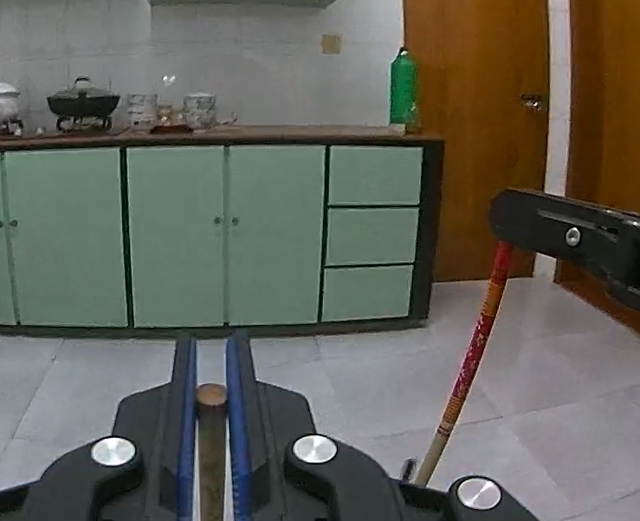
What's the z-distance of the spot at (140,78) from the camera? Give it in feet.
7.1ft
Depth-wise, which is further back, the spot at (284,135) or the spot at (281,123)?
the spot at (281,123)
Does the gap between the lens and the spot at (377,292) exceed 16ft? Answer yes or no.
no
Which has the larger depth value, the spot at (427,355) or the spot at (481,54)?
the spot at (481,54)
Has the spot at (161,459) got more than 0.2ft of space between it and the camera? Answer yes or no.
yes
